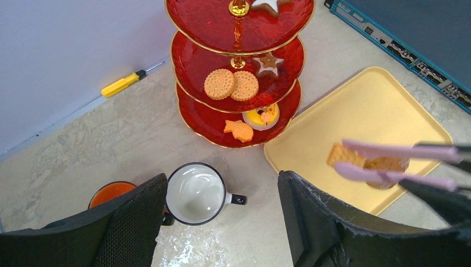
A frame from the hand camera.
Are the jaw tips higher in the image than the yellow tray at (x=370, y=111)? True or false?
False.
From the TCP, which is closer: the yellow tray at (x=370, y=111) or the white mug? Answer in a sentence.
Of the yellow tray and the white mug, the one closer to the gripper's fingertips is the white mug.
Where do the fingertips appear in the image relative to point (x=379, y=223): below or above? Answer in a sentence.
In the image, the fingertips are above point (x=379, y=223).
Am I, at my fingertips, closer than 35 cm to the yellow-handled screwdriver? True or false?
False
